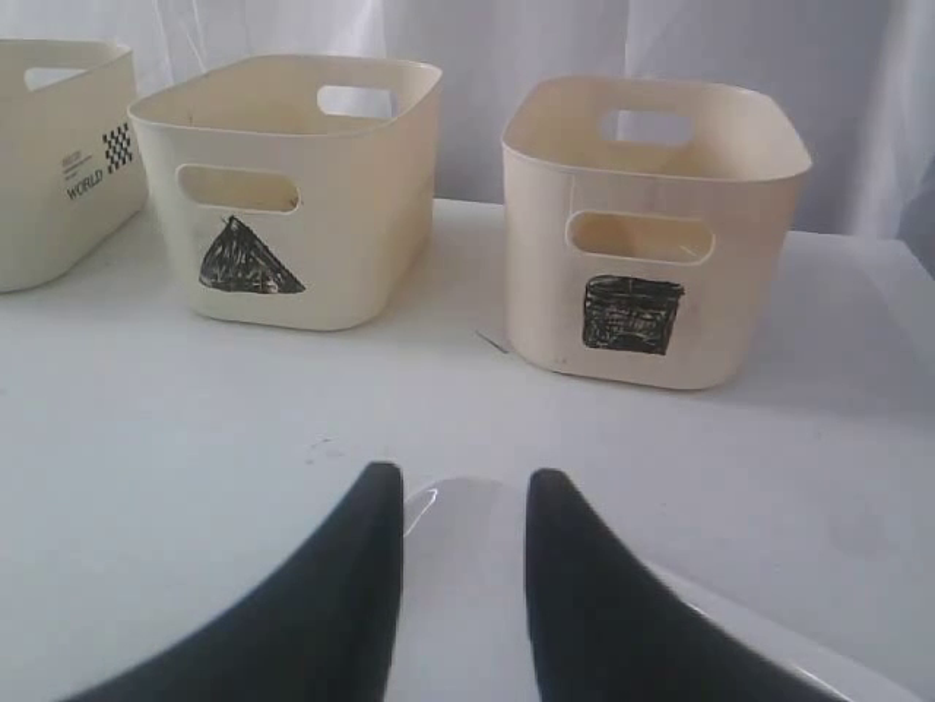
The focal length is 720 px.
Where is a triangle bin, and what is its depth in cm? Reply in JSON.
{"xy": [351, 220], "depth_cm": 47.3}
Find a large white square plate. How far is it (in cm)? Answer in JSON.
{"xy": [465, 585], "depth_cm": 33.2}
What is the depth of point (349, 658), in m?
0.07
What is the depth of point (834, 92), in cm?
72.3
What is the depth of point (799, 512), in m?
0.37
